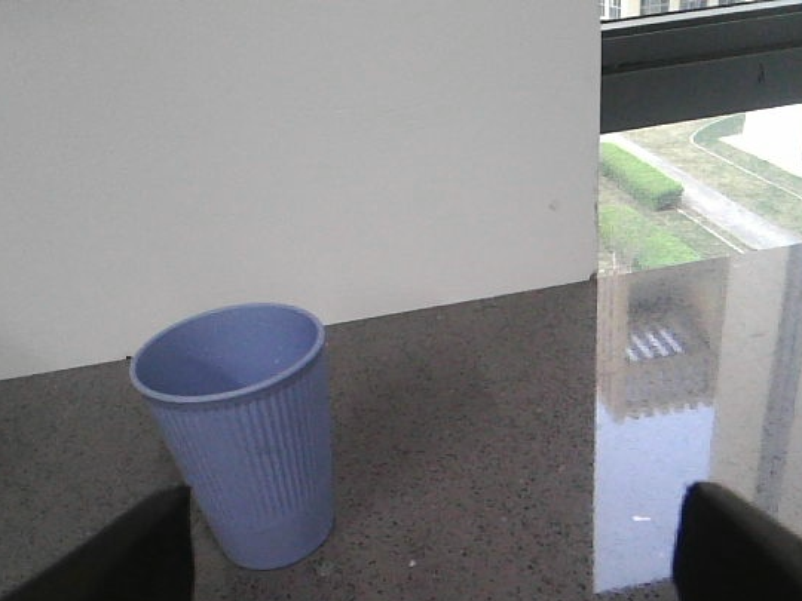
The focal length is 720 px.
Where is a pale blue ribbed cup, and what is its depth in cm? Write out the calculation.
Pixel: (230, 379)
Edges: (206, 314), (326, 537)
Apparent span = √((326 − 206)² + (537 − 314)²) = 253 px
Real span ≈ 12.1 cm
Distance = focal length × real span ÷ apparent span = 720 × 12.1 ÷ 253 = 34.4 cm
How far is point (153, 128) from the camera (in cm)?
47.9
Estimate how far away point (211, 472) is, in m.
0.300
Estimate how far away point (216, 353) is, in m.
0.347
